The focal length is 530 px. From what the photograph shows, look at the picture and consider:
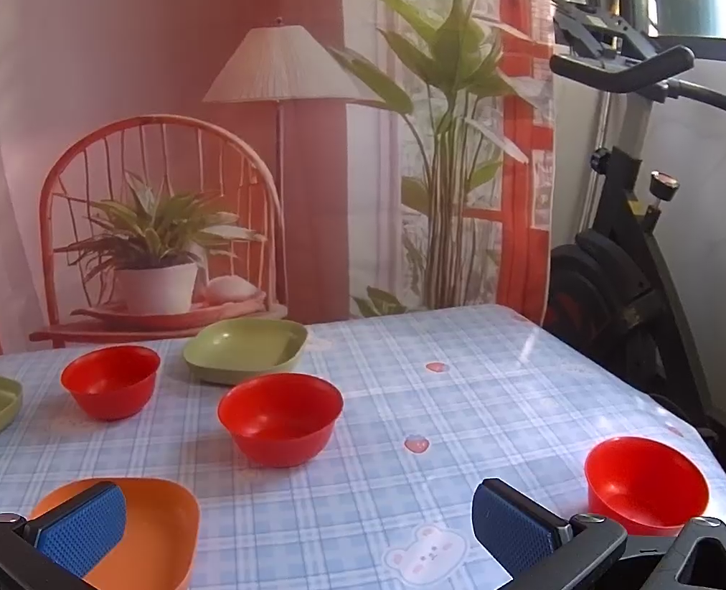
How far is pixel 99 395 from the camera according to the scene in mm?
509

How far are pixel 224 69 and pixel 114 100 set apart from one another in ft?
0.59

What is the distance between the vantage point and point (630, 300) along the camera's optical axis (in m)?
0.92

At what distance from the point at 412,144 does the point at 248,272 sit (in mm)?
359

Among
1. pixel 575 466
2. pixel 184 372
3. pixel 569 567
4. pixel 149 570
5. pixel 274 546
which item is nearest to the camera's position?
pixel 569 567

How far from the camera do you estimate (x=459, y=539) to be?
0.40 metres

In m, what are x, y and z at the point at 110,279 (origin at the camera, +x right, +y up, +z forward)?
(-0.431, 0.034, 0.850)

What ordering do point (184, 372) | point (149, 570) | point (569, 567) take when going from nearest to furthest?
point (569, 567) < point (149, 570) < point (184, 372)

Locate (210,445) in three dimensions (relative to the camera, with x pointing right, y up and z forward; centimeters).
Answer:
(-15.2, -15.0, 50.9)

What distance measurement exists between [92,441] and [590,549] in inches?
21.59

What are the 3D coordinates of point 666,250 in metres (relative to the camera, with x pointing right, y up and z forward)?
(0.739, 0.126, 1.150)

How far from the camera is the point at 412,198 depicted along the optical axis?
0.93 m

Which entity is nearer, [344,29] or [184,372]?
[184,372]

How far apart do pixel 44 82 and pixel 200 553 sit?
75.0cm

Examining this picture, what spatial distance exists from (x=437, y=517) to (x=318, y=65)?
689 mm

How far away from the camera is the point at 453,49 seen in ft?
2.79

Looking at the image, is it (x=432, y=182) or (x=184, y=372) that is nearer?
(x=184, y=372)

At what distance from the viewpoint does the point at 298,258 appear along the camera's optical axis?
0.93 metres

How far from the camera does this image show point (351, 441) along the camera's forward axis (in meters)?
0.52

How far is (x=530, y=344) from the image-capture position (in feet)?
2.40

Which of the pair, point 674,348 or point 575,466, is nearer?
point 575,466

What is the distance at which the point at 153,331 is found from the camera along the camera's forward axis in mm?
896

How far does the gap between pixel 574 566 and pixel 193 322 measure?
0.90 m
